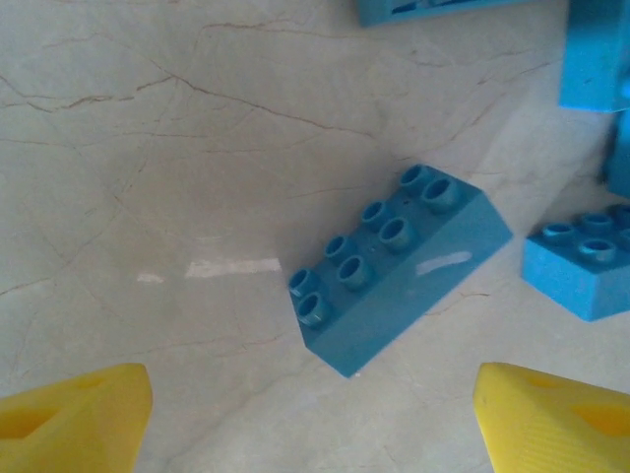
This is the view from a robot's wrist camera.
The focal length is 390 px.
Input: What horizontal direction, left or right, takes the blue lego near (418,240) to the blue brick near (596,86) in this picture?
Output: Right.
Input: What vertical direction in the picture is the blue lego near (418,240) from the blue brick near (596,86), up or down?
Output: Down.
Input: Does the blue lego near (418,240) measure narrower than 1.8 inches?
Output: Yes.
